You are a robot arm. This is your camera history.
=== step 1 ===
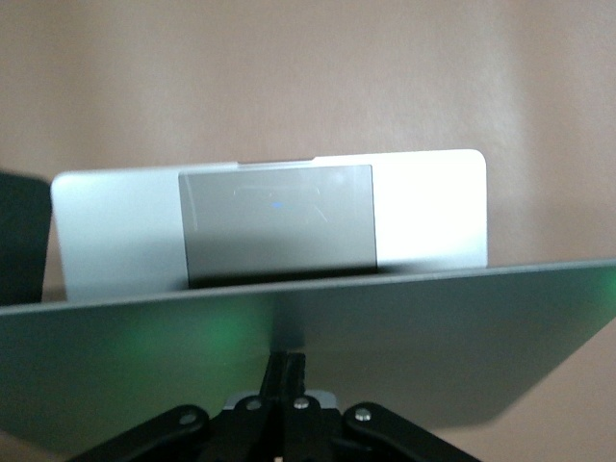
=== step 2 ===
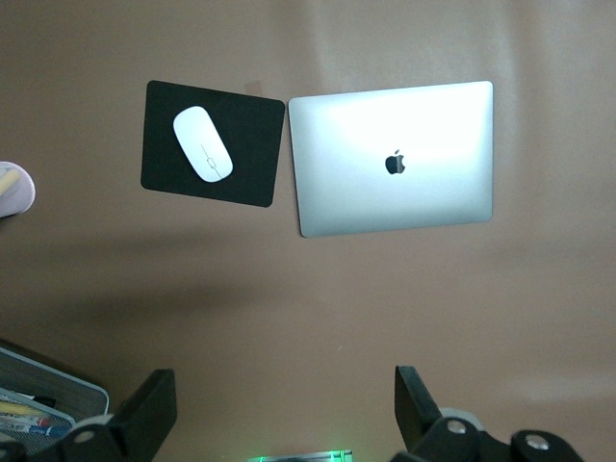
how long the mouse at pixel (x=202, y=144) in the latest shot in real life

11.2 centimeters

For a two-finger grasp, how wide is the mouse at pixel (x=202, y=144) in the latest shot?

5.6 centimeters

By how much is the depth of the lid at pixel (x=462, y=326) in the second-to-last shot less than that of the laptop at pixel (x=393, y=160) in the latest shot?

40.4 centimeters

